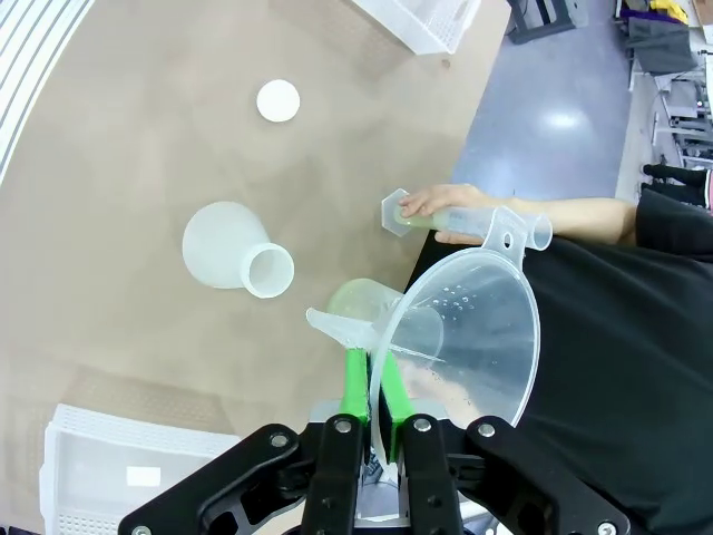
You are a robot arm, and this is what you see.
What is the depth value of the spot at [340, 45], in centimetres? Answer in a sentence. Looking through the camera, the spot at [340, 45] is about 50.1 centimetres away.
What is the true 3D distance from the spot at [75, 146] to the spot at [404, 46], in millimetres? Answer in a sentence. The real-world distance between the spot at [75, 146] and the spot at [404, 46] is approximately 486 millimetres.
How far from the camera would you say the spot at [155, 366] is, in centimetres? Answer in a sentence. The distance between the lens and the spot at [155, 366] is 45.6 centimetres.
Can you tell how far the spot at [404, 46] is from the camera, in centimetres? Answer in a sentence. Along the camera's viewing axis, the spot at [404, 46] is 55.7 centimetres out.
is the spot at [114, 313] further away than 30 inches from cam no
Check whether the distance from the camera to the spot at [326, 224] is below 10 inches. no
